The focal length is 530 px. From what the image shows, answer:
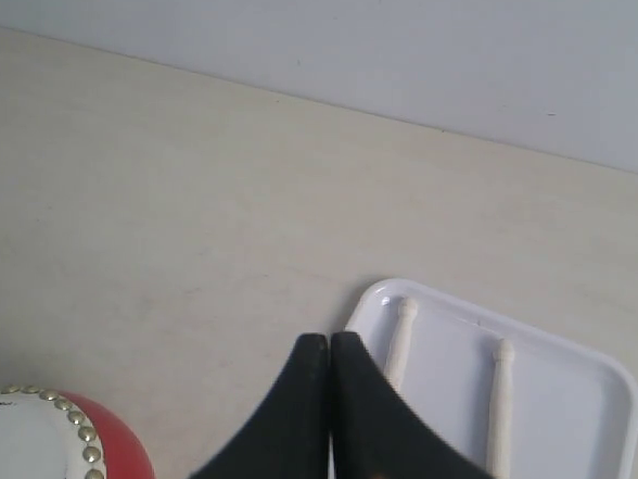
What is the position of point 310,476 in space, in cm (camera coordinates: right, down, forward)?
(-0.1, 2.9, 6.8)

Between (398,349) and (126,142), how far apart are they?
0.356 m

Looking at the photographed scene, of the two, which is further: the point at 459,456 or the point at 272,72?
the point at 272,72

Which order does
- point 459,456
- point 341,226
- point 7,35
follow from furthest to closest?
point 7,35 > point 341,226 > point 459,456

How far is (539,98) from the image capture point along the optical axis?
1.524 feet

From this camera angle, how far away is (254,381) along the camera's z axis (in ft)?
1.285

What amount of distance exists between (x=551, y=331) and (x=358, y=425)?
1.183ft

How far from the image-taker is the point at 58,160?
0.552 metres

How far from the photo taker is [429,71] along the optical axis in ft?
1.618

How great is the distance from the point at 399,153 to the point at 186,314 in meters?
0.255

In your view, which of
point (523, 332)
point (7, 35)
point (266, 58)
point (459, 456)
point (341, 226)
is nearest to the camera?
point (459, 456)

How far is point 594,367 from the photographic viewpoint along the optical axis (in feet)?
1.228

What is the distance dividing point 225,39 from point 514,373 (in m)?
0.438

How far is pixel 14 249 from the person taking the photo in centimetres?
48.6

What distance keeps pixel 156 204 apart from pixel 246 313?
152 mm

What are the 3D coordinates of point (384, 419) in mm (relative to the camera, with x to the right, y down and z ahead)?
(10, 27, 82)

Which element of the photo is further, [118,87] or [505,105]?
[118,87]

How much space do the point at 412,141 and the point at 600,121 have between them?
0.165 metres

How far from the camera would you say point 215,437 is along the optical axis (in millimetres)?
371

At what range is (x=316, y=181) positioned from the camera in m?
0.509

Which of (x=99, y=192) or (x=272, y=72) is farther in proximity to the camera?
(x=272, y=72)

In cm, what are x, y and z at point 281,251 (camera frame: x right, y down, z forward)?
(-3.2, 1.0, 46.0)

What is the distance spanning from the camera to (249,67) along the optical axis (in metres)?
0.595
